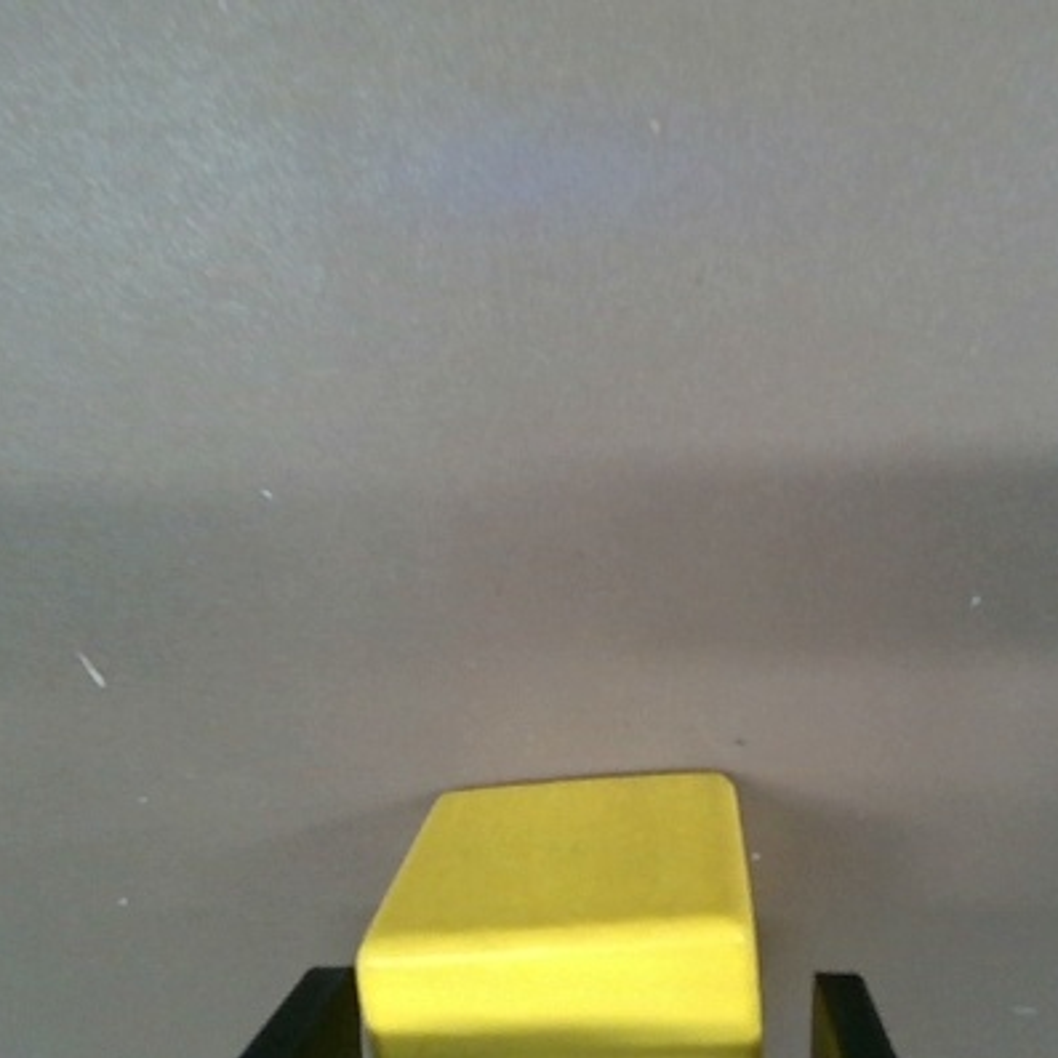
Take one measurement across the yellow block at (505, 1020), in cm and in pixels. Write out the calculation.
True size ≈ 4.9 cm
Endpoints: (369, 1030), (758, 1003)
Apparent size = √((758 - 369)² + (1030 - 1003)²) = 390 px
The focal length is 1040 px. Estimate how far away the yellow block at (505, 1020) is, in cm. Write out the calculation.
Distance from the camera = focal length · true size / apparent size = 1040 · 4.9 / 390 = 13.1 cm
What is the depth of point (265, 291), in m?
0.15
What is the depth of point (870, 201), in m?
0.15
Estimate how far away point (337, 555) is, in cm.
16.3
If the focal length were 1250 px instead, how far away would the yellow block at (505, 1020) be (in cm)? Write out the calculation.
Distance from the camera = focal length · true size / apparent size = 1250 · 4.9 / 390 = 15.7 cm
